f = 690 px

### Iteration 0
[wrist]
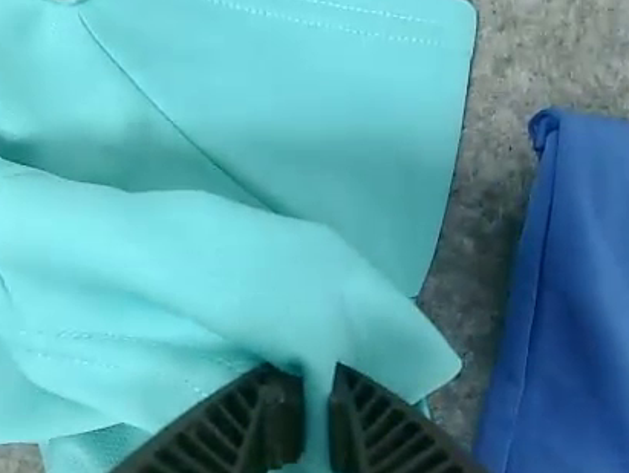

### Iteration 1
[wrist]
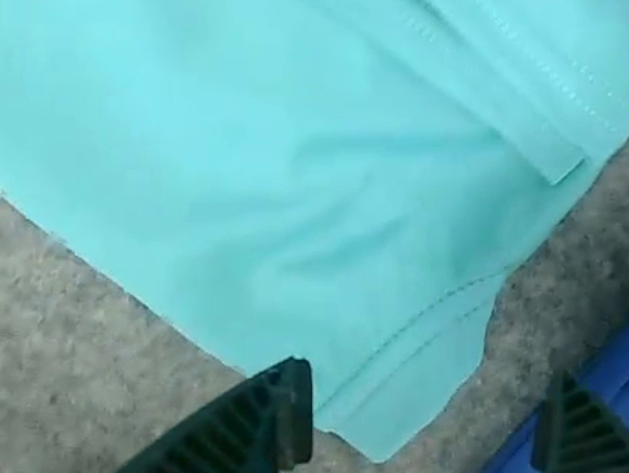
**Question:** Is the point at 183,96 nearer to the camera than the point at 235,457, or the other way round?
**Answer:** The point at 235,457

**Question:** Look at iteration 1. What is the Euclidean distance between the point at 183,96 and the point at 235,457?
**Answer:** About 4.8 inches

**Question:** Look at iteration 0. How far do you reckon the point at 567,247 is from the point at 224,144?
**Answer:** About 4.4 inches

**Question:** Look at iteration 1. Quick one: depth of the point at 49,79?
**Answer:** About 7.7 inches

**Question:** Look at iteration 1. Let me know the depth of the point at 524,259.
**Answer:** About 8.5 inches

